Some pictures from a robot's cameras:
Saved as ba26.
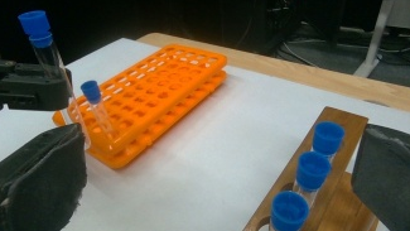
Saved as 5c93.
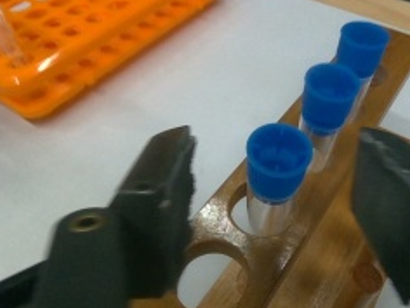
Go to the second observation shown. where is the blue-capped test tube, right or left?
right

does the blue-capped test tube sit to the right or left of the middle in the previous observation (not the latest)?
left

